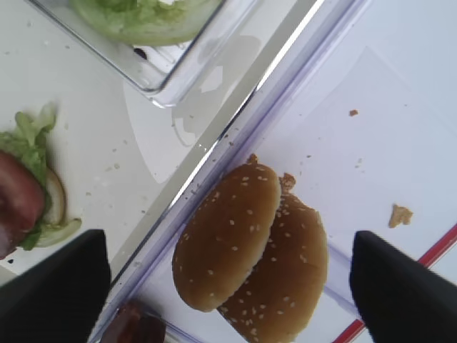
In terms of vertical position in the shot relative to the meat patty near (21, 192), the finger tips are further down.
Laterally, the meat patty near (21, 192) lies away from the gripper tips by 13 cm to the left.
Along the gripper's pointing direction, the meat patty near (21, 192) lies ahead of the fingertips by 10 cm.
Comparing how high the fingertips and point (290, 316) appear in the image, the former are higher.
